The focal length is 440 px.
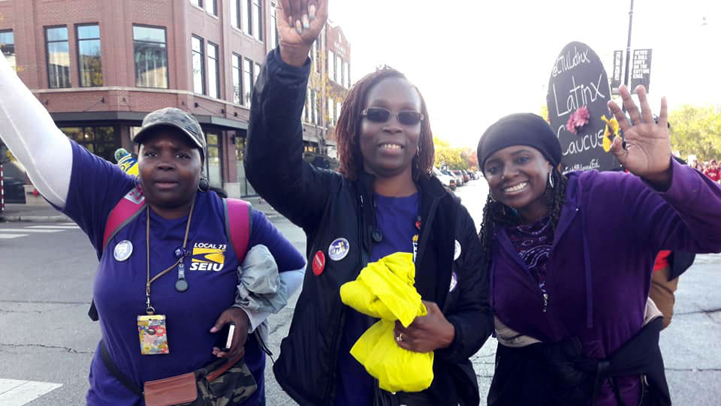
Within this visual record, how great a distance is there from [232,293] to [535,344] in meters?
1.28

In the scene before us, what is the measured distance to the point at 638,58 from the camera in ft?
19.4

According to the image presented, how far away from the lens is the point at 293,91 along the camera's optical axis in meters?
1.42

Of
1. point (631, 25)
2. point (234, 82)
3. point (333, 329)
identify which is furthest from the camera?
point (234, 82)

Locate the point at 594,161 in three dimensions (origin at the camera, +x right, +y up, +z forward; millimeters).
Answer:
(1822, 322, 3408)

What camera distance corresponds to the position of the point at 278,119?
1416 millimetres

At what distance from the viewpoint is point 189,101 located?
1942 centimetres

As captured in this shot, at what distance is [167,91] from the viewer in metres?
18.8

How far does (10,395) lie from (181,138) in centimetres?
288

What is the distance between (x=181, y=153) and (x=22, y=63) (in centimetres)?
2241

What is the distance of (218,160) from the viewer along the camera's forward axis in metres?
21.6

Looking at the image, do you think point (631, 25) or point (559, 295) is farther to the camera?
point (631, 25)

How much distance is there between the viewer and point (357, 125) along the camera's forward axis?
1798 millimetres

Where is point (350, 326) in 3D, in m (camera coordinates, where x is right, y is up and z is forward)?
(-0.04, -0.46, 1.63)

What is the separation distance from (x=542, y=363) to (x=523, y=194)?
28.2 inches

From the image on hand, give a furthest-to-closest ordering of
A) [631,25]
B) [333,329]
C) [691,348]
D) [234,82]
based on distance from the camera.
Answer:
1. [234,82]
2. [631,25]
3. [691,348]
4. [333,329]

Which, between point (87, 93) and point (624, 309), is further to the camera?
point (87, 93)

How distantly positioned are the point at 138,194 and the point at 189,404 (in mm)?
856

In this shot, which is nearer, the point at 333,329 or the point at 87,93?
the point at 333,329

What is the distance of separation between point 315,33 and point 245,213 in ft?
2.84

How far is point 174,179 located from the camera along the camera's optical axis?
5.71 ft

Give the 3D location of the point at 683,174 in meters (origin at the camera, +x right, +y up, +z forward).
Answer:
(1.02, 0.09, 1.39)

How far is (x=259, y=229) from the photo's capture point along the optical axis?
76.7 inches
